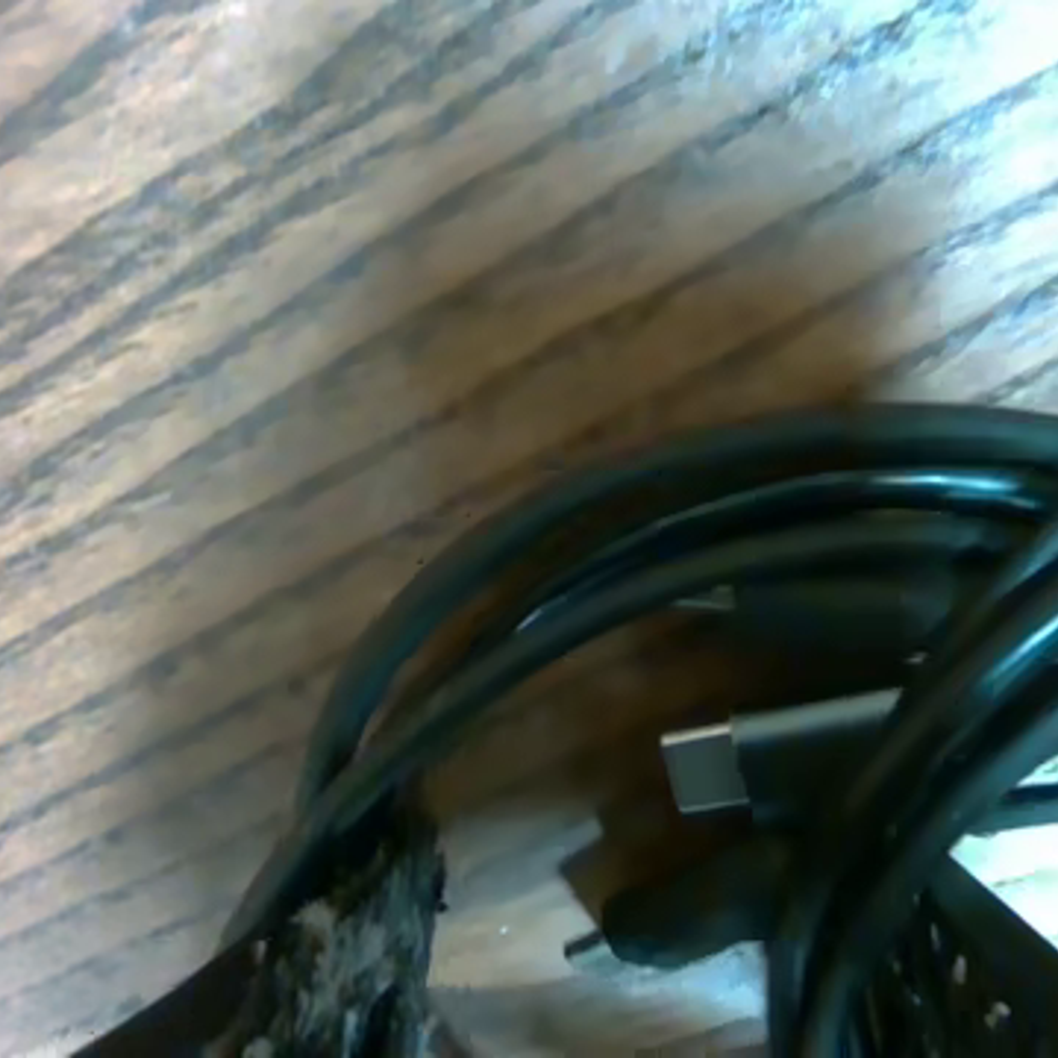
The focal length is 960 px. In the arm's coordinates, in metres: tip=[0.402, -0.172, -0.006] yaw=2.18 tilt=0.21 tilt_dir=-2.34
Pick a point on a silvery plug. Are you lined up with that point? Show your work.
Silvery plug: at (747, 762)
Spot straight below the gripper: (651, 868)
Gap right in the image ≈ 0.009 m
Gap up in the image ≈ 0.015 m
Image right, in the arm's axes = (cos(yaw), sin(yaw)) = (cos(2.18), sin(2.18)) = (-0.572, 0.820)
Image up, in the arm's axes = (-sin(yaw), cos(yaw)) = (-0.820, -0.572)
Move = gap right × image right + gap up × image up = 0.009 × (-0.572, 0.820) + 0.015 × (-0.820, -0.572) = (-0.017, -0.001) m
New position = tip + move = (0.402, -0.172) + (-0.017, -0.001) = (0.385, -0.173) m
Length of the move = √((-0.017)² + (-0.001)²) = 0.017 m
Lined up (within 0.02 m)? 0.017 < 0.02, so yes
